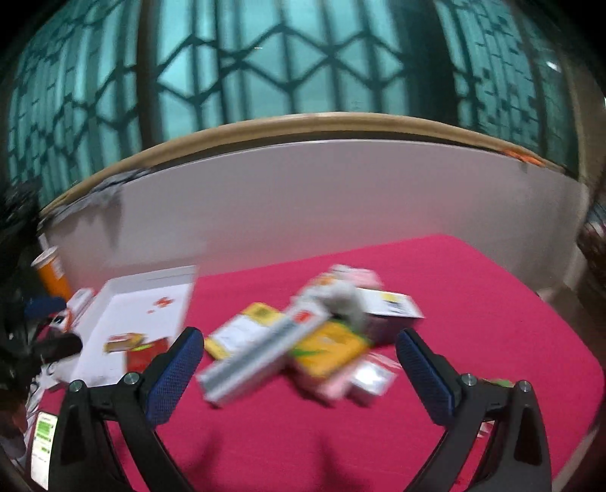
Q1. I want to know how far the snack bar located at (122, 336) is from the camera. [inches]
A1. 11 inches.

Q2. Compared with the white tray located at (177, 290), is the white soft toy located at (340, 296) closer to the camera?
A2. yes

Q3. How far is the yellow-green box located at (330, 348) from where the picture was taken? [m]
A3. About 0.23 meters.

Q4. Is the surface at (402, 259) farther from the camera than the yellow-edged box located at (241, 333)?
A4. yes

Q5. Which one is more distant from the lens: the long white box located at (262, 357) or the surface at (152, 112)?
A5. The surface at (152, 112), it's more distant.

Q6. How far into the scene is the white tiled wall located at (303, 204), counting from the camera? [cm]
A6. Roughly 47 centimeters.

